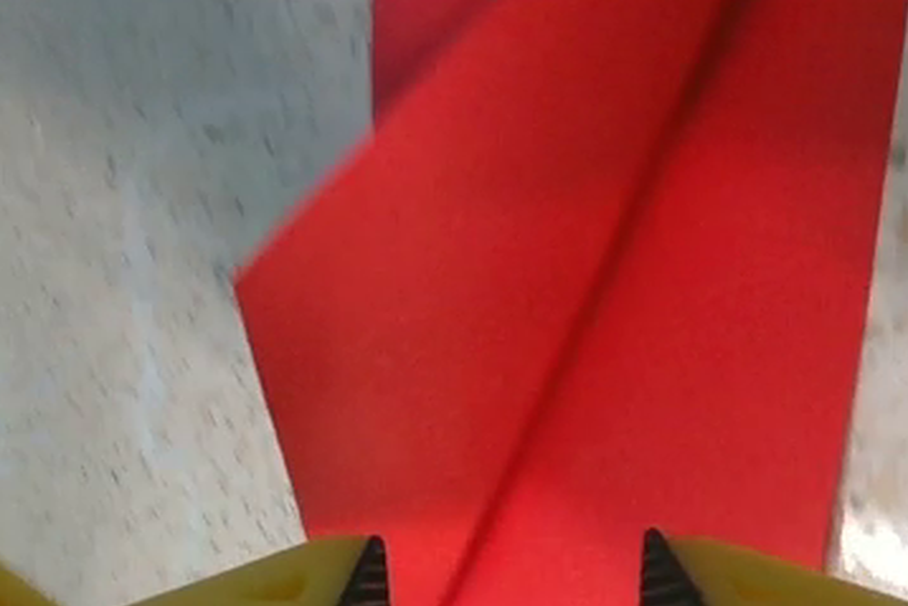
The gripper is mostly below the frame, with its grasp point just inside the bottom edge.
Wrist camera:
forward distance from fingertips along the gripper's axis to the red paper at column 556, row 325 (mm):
61
